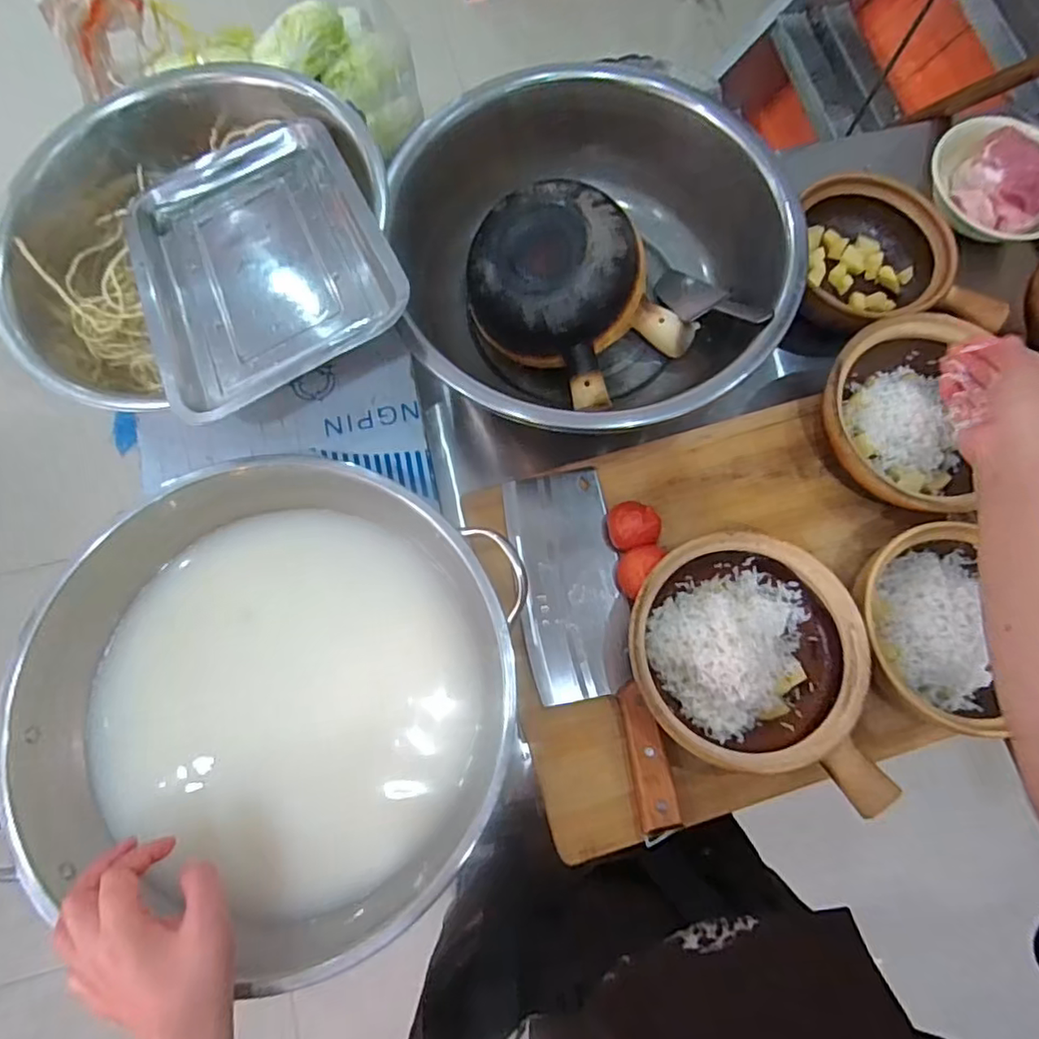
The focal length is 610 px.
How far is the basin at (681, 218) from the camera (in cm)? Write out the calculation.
Edge pixels: (387, 237), (807, 237)
Physical size ≈ 40.0 cm
Apparent size = 807 - 387 = 420 px
Distance from the camera = focal length * physical size / apparent size = 610 * 40.0 / 420 = 58.1 cm
